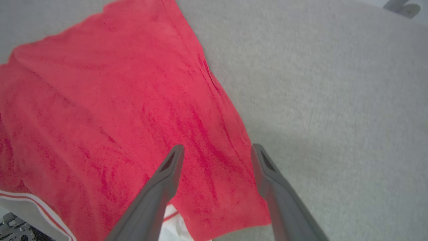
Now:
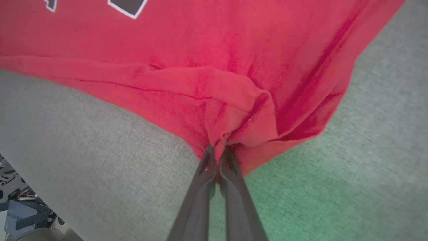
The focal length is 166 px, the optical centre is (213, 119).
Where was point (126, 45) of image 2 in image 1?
[145, 136]
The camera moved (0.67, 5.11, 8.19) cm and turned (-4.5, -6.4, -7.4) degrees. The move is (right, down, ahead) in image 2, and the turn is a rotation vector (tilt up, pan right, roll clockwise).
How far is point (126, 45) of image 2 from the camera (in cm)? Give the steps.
In image 1: (145, 136)
Lens distortion: small
With the camera's turn undone = (145, 136) rotated by (4.5, 6.4, 7.4) degrees = (165, 115)
Shift in y = 115 - 45 = 70 px
Pixels from centre = 115 - 119 = -4 px
Depth = (focal length · move down - pixels from centre · move ahead) / shift = (166 · 5.11 - (-4) · 8.19) / 70 = (848.26 - (-32.76)) / 70 = 881.02 / 70 = 12.6 cm
